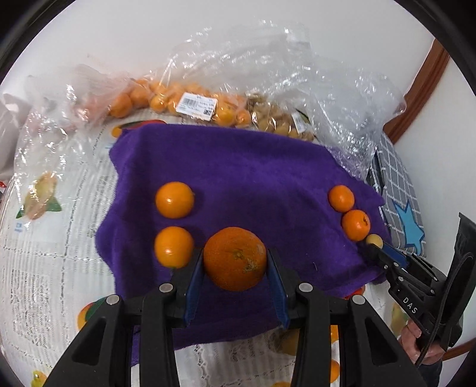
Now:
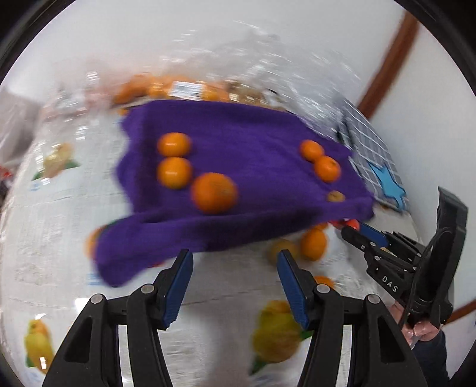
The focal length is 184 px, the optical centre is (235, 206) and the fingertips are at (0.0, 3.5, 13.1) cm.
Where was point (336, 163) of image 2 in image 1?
[367, 219]
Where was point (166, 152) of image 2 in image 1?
[163, 210]
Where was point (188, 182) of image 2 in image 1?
[189, 256]
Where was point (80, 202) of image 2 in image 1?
[64, 265]
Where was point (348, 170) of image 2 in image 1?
[376, 222]
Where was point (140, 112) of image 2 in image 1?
[133, 142]
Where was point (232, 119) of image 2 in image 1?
[249, 150]
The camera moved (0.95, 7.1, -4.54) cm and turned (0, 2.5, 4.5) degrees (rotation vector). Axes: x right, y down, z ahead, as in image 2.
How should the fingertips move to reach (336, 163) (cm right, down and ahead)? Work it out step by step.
Match in image 1: (367, 219)
Lens distortion: too large to triangulate
Estimated depth ≈ 24.9 cm
Right of the camera ≈ 15.8 cm
Down from the camera ≈ -6.7 cm
From the fingertips = (right, down, depth) - fingertips = (15.8, -6.7, 24.9) - (0.0, 3.5, 13.1) = (15.8, -10.2, 11.8) cm
If I closed now, would that point be between the fingertips? no
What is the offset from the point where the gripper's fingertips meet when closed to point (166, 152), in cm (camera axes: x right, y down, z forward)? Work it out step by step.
Match in image 1: (163, 210)
Lens distortion: too large to triangulate
Estimated depth ≈ 19.2 cm
Right of the camera ≈ -7.8 cm
Down from the camera ≈ -6.2 cm
From the fingertips = (right, down, depth) - fingertips = (-7.8, -6.2, 19.2) - (0.0, 3.5, 13.1) = (-7.8, -9.7, 6.1) cm
If I closed now, would that point be between the fingertips? no
